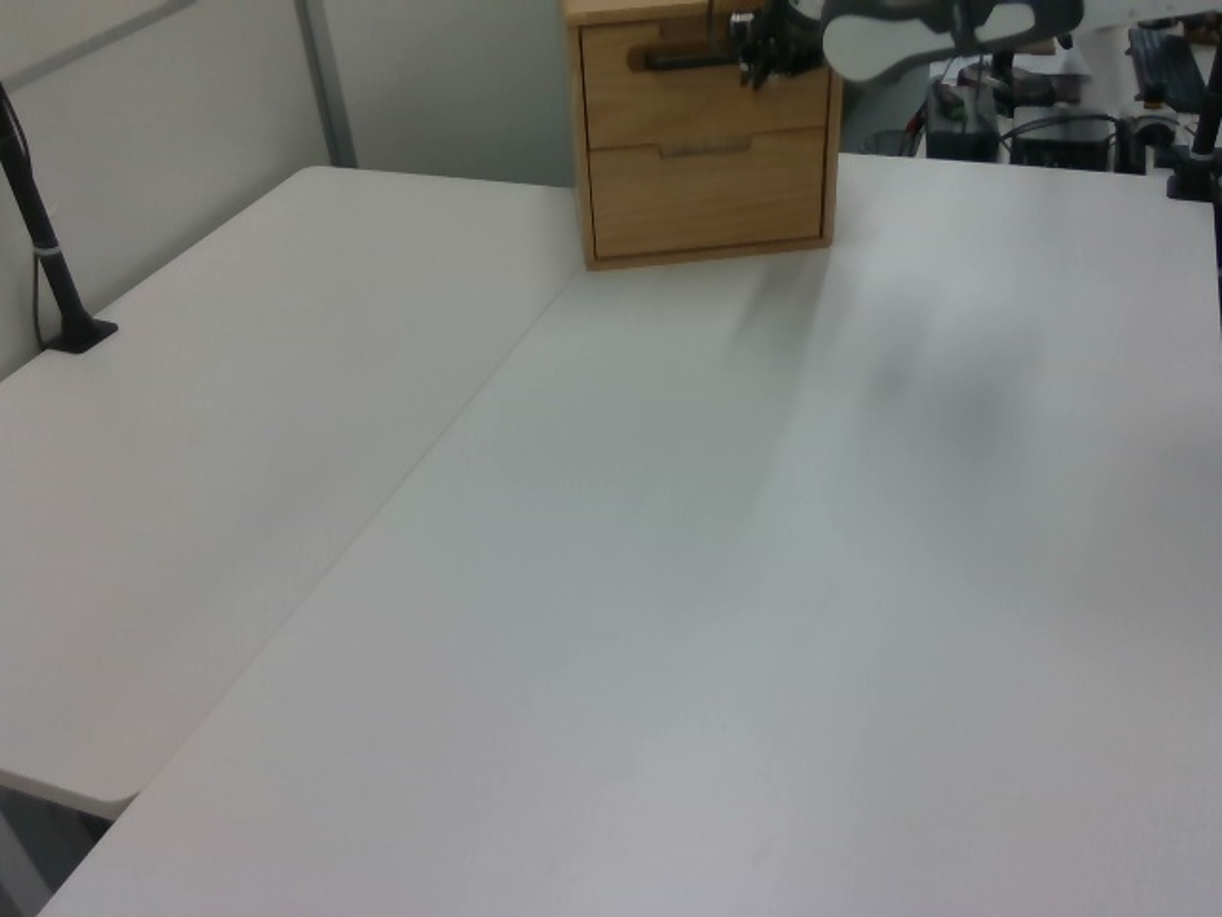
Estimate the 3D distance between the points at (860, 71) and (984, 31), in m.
0.13
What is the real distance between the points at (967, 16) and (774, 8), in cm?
29.7
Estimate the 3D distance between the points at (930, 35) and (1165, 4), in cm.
19.3
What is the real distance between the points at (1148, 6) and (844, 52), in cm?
26.6
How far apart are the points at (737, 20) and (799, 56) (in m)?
0.10
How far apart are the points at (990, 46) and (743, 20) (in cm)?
36.2
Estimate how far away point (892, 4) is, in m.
1.06
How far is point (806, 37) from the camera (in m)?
1.27
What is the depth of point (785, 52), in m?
1.33
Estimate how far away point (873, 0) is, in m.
1.07
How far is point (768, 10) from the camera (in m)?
1.28
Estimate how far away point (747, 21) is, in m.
1.31
